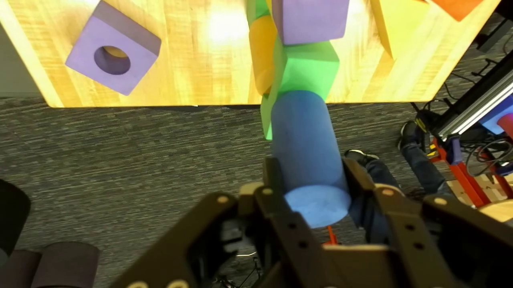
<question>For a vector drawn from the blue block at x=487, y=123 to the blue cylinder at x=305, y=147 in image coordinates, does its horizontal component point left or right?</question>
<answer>left</answer>
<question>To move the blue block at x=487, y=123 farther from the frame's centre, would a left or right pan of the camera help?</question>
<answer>left</answer>
